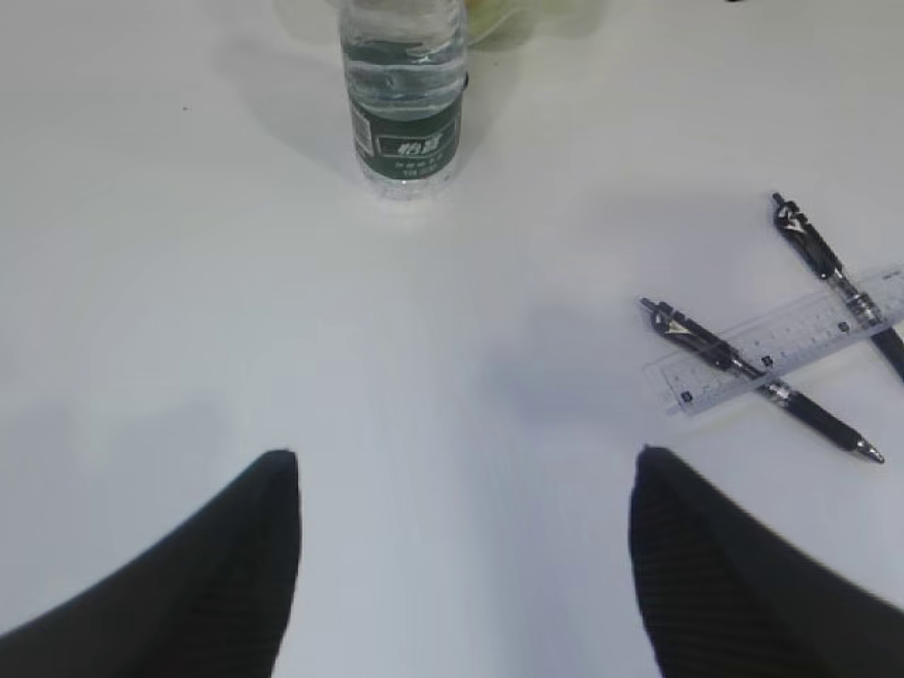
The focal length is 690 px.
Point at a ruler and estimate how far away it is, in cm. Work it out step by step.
Position in the image: (811, 328)
Endpoints: (771, 312), (796, 369)
Apparent size = √((796 - 771)² + (369 - 312)²) = 62 px
Physical size ≈ 3.4 cm
Distance from the camera = focal length · physical size / apparent size = 690 · 3.4 / 62 = 37.8 cm
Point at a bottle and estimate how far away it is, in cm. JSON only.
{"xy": [403, 45], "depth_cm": 30.1}
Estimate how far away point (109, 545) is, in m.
0.334
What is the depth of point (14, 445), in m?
0.349
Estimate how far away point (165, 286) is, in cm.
38.3
